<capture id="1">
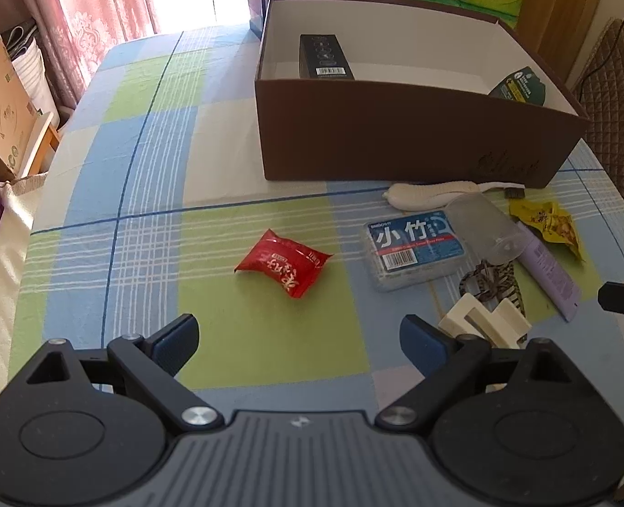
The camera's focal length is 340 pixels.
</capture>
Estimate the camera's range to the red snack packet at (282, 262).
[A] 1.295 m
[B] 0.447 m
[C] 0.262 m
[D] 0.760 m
[C] 0.262 m
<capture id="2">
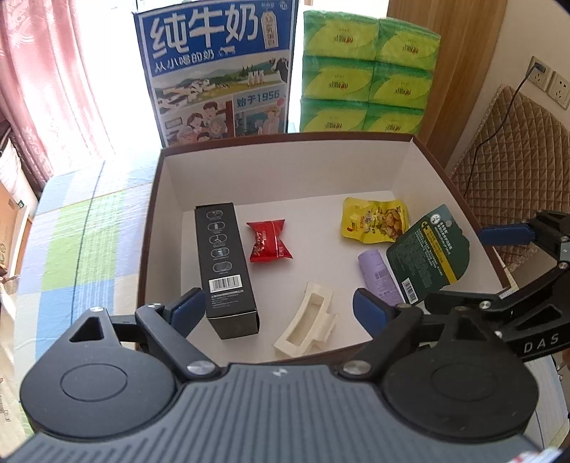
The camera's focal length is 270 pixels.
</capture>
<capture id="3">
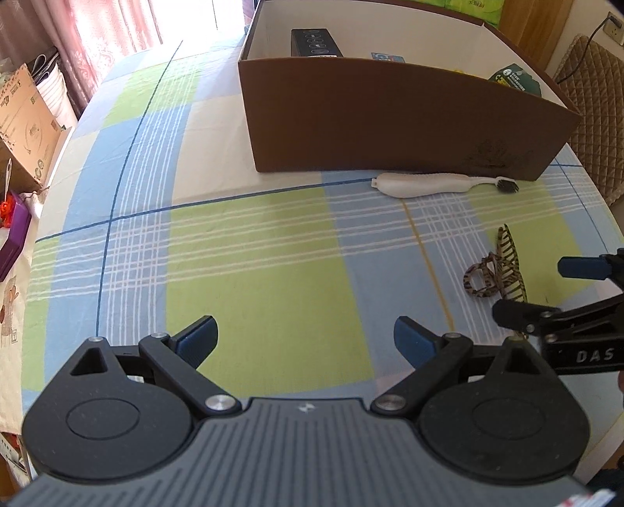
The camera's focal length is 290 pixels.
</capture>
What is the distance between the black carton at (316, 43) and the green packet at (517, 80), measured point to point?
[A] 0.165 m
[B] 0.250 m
[B] 0.250 m
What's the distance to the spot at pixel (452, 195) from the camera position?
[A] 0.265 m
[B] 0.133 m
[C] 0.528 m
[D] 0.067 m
[A] 0.265 m
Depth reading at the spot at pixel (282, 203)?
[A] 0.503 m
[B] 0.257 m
[B] 0.257 m
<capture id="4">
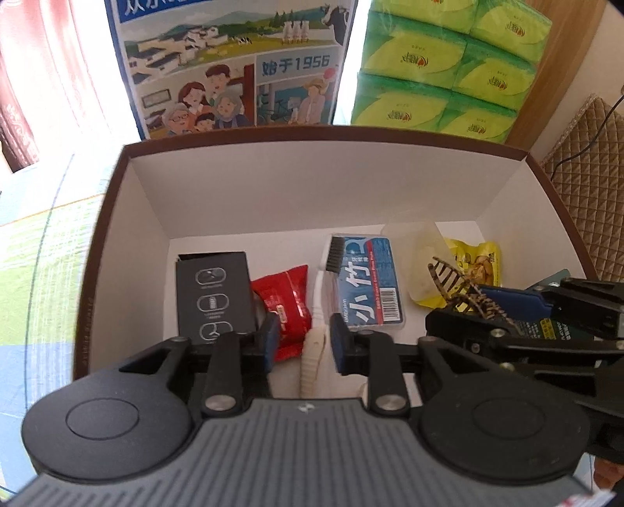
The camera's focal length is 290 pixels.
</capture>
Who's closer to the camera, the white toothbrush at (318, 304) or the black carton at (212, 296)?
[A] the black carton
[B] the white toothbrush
[A] the black carton
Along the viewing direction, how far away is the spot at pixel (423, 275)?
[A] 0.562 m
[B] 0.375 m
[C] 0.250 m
[C] 0.250 m
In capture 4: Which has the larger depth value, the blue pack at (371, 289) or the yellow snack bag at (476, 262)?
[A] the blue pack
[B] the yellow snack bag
[B] the yellow snack bag
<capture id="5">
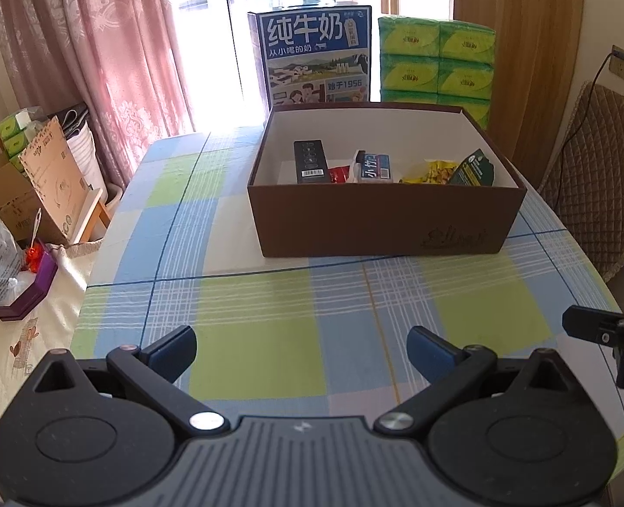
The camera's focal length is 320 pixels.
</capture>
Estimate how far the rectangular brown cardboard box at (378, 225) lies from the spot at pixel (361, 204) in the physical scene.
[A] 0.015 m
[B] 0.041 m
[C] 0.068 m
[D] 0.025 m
[B] 0.041 m
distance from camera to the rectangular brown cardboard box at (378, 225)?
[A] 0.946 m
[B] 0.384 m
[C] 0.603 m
[B] 0.384 m
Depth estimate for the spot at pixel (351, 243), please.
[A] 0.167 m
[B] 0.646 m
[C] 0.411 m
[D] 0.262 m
[C] 0.411 m
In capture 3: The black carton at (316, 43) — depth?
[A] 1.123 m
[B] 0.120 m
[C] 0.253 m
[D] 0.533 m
[C] 0.253 m
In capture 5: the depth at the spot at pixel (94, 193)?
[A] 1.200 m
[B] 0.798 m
[A] 1.200 m
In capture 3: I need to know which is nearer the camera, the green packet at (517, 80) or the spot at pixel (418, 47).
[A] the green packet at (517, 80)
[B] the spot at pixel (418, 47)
[A] the green packet at (517, 80)
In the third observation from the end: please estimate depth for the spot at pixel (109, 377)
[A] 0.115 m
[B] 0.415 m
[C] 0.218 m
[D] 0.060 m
[D] 0.060 m
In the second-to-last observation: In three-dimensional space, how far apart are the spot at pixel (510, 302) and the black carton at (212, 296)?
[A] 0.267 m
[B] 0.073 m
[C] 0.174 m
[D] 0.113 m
[C] 0.174 m
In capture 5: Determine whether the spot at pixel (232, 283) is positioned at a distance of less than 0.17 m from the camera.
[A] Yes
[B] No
[B] No
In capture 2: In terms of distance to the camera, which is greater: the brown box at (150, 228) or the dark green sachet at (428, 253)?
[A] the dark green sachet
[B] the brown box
[A] the dark green sachet
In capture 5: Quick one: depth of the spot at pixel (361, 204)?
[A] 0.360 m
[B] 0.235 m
[A] 0.360 m
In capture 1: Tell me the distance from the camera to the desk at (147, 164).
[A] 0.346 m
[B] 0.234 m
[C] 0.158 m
[A] 0.346 m
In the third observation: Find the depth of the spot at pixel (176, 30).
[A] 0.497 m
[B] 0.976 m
[B] 0.976 m
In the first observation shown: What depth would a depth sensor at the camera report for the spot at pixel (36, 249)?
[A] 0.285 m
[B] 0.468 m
[A] 0.285 m
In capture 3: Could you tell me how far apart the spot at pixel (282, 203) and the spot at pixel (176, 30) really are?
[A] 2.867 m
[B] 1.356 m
[B] 1.356 m
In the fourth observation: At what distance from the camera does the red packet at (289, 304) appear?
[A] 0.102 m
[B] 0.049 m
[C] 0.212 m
[C] 0.212 m
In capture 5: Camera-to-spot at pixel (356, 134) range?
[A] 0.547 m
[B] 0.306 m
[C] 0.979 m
[A] 0.547 m
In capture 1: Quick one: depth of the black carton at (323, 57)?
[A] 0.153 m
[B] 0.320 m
[B] 0.320 m
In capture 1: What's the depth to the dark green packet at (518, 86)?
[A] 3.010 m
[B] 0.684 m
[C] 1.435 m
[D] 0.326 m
[D] 0.326 m
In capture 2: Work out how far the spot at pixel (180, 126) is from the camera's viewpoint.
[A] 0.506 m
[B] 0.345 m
[B] 0.345 m
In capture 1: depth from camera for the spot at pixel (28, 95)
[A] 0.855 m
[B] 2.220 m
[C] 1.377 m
[A] 0.855 m
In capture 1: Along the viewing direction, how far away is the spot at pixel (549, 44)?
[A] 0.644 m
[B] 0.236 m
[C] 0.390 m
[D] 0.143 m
[A] 0.644 m
